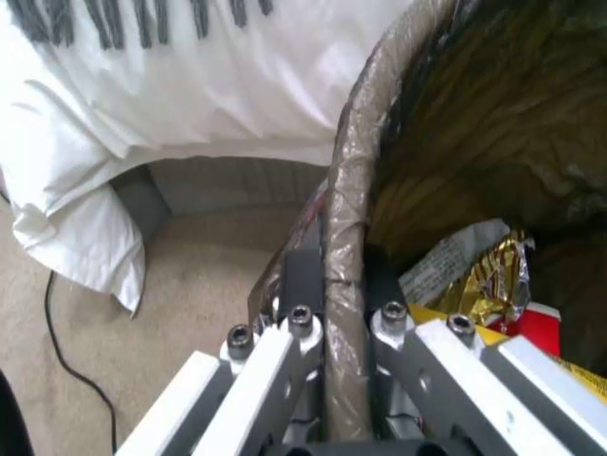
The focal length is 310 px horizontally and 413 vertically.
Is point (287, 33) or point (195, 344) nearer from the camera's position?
point (287, 33)

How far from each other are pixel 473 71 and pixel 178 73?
1.286 feet

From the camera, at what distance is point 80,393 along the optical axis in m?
0.593

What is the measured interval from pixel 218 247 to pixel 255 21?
0.455m

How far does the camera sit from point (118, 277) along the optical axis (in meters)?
0.640

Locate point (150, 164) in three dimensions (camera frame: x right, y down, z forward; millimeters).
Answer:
(-343, -112, 702)

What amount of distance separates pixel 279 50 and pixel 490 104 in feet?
0.878

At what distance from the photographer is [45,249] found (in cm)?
55.0

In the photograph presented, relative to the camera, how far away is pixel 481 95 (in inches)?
6.77

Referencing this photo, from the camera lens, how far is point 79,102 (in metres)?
0.496

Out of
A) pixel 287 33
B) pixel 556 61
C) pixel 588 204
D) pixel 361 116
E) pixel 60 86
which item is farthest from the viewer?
pixel 60 86

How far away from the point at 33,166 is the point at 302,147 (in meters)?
0.431

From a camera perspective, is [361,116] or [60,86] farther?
[60,86]

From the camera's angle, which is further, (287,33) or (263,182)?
(263,182)

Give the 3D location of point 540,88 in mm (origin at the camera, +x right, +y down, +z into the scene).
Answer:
(135, -60, 172)

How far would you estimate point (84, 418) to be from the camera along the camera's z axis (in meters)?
0.565

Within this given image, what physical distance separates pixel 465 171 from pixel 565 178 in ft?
0.225

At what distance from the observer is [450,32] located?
0.443ft

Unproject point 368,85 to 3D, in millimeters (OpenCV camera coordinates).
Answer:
(26, -43, 122)

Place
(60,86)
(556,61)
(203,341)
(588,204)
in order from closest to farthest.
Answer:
(556,61)
(588,204)
(60,86)
(203,341)

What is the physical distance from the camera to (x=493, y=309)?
239mm

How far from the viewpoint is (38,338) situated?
2.218ft

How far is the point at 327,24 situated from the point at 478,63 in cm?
23.0
